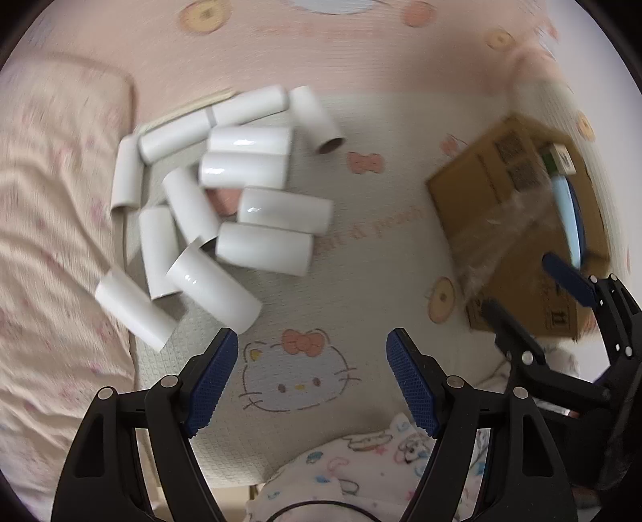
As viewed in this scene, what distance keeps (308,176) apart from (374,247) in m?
0.13

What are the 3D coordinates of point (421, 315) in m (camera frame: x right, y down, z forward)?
(0.146, 0.066, 0.325)

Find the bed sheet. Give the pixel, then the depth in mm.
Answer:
(361,249), 312 mm

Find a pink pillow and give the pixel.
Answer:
(51, 225)

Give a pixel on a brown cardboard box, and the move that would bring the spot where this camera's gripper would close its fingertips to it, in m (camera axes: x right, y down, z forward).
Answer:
(509, 217), offset (0.216, -0.092, 0.081)

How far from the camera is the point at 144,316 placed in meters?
0.20

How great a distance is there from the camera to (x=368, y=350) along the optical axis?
300 mm

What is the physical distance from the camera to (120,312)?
0.618 feet

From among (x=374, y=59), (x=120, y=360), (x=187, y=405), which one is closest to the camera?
(x=187, y=405)

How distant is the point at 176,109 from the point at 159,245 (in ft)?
0.58

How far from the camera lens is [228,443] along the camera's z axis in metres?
0.24

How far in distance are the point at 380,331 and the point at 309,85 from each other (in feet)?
1.27

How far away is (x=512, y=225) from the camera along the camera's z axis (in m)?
0.21

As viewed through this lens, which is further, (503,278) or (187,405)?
(503,278)

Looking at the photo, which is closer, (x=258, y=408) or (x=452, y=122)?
(x=258, y=408)

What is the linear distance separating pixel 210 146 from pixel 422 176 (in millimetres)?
310

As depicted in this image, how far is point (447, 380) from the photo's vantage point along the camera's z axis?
0.08m

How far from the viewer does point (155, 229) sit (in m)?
0.22

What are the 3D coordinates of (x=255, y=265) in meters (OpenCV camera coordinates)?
(-0.067, -0.003, 0.259)

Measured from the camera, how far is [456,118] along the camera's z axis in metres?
0.39
